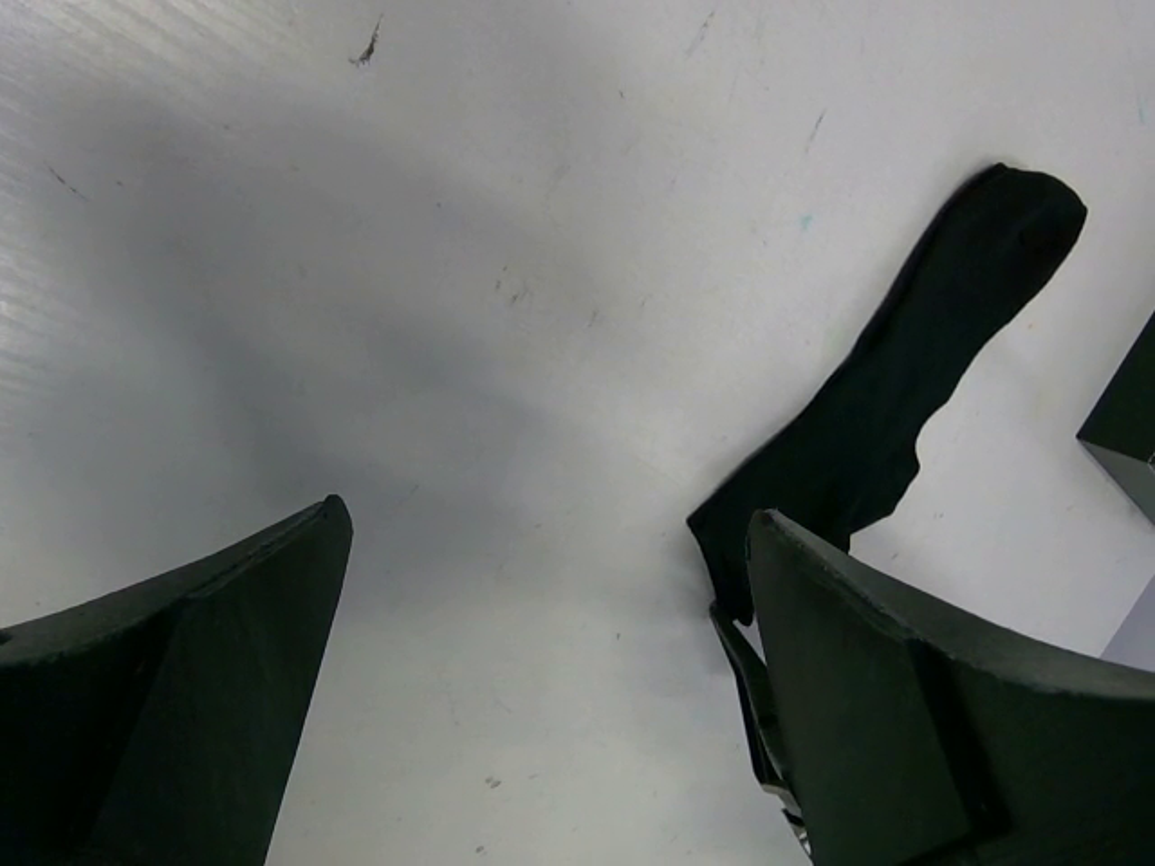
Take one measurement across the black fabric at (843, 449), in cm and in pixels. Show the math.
Real span: about 25.9 cm
Opposite edges: (718, 602), (1062, 184)
Apparent span = sqrt((1062 - 718)^2 + (602 - 184)^2) = 541 px
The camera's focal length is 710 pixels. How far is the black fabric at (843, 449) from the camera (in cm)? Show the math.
Distance from the camera = focal length * real span / apparent span = 710 * 25.9 / 541 = 34.0 cm
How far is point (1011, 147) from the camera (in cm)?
32.5
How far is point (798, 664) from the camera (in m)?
0.115
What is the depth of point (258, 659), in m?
0.108
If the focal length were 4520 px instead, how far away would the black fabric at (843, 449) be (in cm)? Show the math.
Distance from the camera = focal length * real span / apparent span = 4520 * 25.9 / 541 = 216.4 cm
